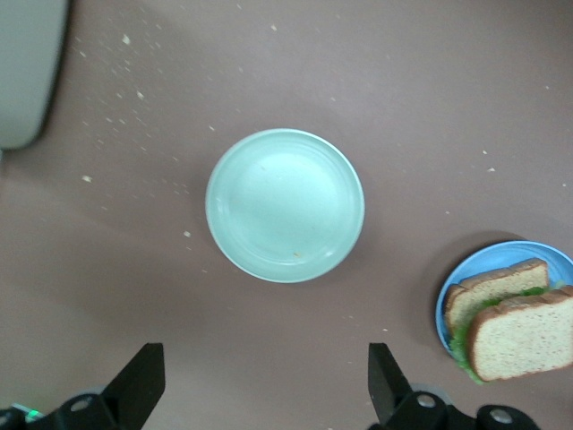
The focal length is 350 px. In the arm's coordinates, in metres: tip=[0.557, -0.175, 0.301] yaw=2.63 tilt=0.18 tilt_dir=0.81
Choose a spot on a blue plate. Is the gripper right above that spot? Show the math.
Blue plate: at (285, 199)
Where the gripper would land: (292, 205)
Error right in the picture ≈ -0.009 m
Error up in the picture ≈ 0.009 m
Picture right, in the arm's axes = (cos(yaw), sin(yaw)) = (cos(2.63), sin(2.63)) = (-0.872, 0.490)
Picture up, in the arm's axes = (-sin(yaw), cos(yaw)) = (-0.490, -0.872)
Move = error right × picture right + error up × picture up = -0.009 × (-0.872, 0.490) + 0.009 × (-0.490, -0.872) = (0.003, -0.012) m
Target = tip + move = (0.557, -0.175) + (0.003, -0.012) = (0.560, -0.187) m
Distance to move = √(0.003² + (-0.012)²) = 0.012 m
Lined up (within 0.02 m)? 0.012 < 0.02, so yes
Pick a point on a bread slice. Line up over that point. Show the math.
Bread slice: at (520, 336)
Where the gripper would land: (292, 205)
Error right in the picture ≈ 0.280 m
Error up in the picture ≈ -0.151 m
Picture right, in the arm's axes = (cos(yaw), sin(yaw)) = (cos(2.63), sin(2.63)) = (-0.872, 0.490)
Picture up, in the arm's axes = (-sin(yaw), cos(yaw)) = (-0.490, -0.872)
Move = error right × picture right + error up × picture up = 0.280 × (-0.872, 0.490) + (-0.151) × (-0.490, -0.872) = (-0.170, 0.269) m
Target = tip + move = (0.557, -0.175) + (-0.170, 0.269) = (0.387, 0.094) m
Distance to move = √((-0.170)² + 0.269²) = 0.318 m
Lined up already (within 0.02 m)? 0.318 ≥ 0.02, so no
